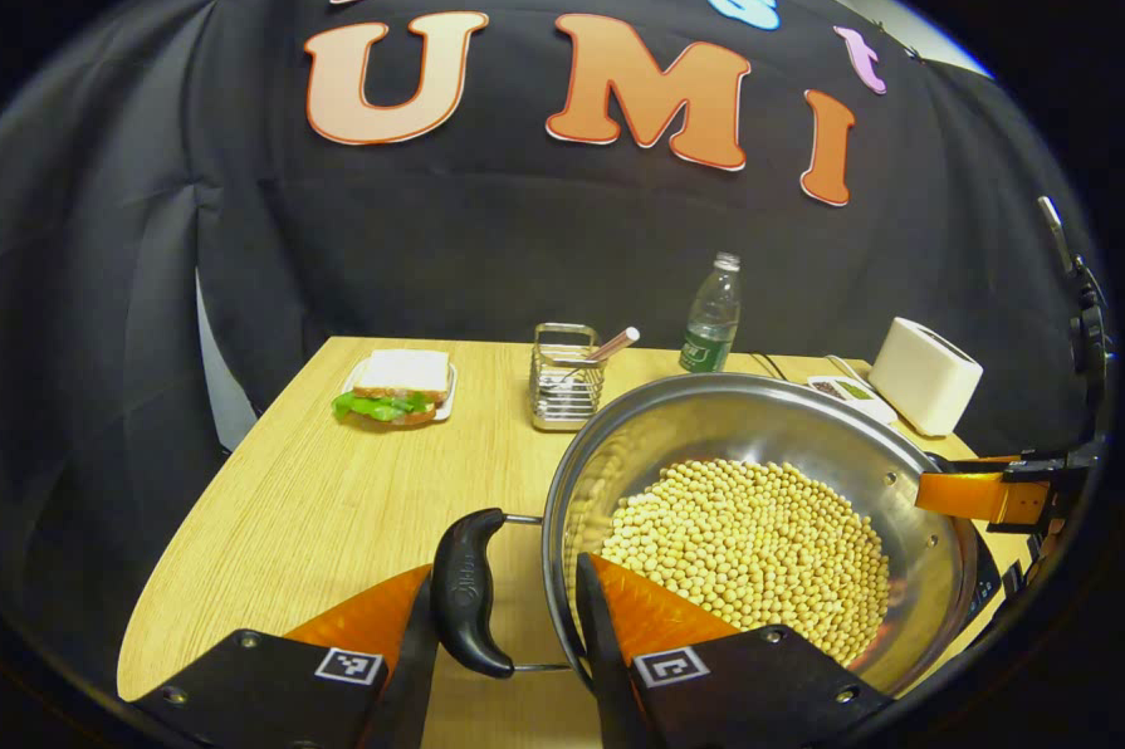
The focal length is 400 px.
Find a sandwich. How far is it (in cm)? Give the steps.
Pixel: (401, 386)
Edge pixels: (352, 387), (449, 387)
Span in pixels = 449 - 352 = 97 px
True span ≈ 10.9 cm
Distance = focal length * true span / span in pixels = 400 * 10.9 / 97 = 44.9 cm
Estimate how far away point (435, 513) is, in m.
0.330
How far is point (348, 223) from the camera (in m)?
0.632
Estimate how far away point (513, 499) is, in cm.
35.1
